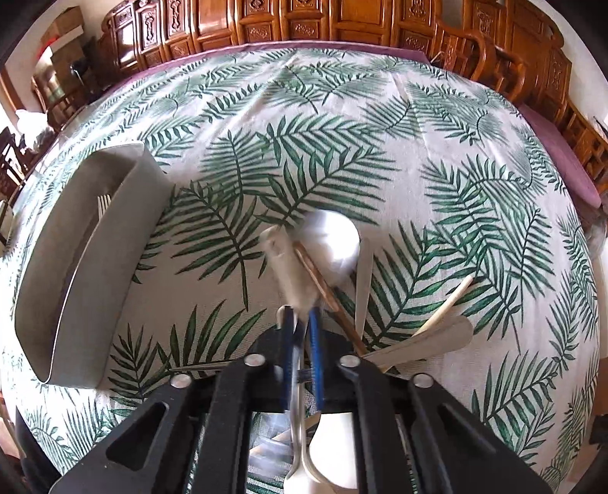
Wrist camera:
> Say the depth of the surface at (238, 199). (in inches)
7.0 inches
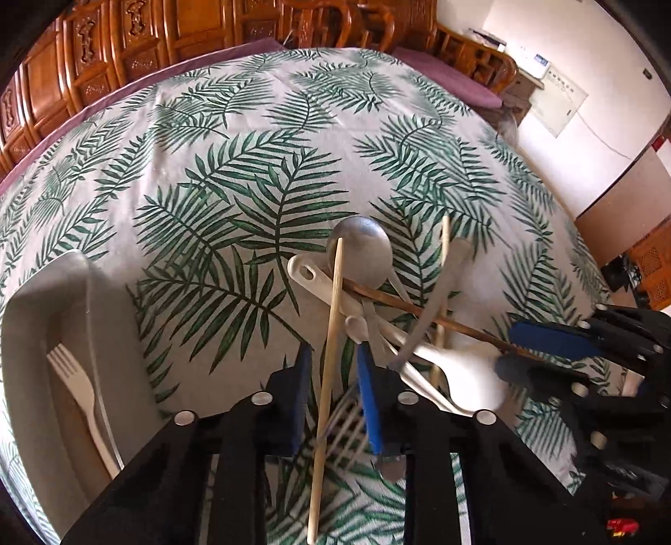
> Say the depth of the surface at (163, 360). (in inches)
5.0 inches
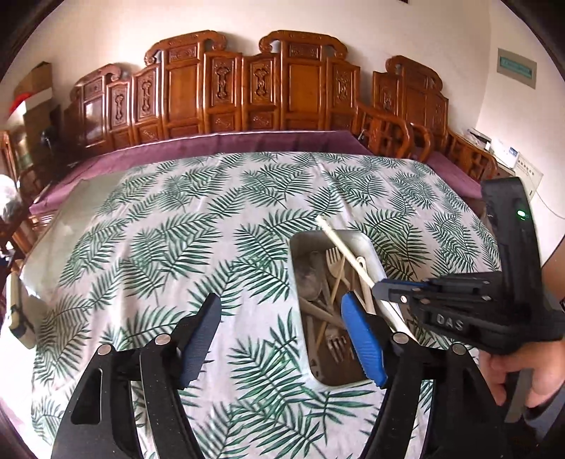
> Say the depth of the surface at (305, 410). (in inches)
7.3 inches
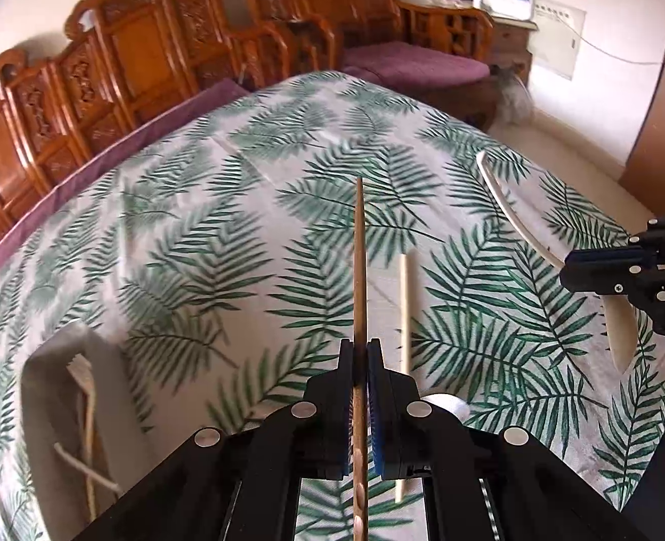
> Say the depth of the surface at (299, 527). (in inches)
5.8 inches
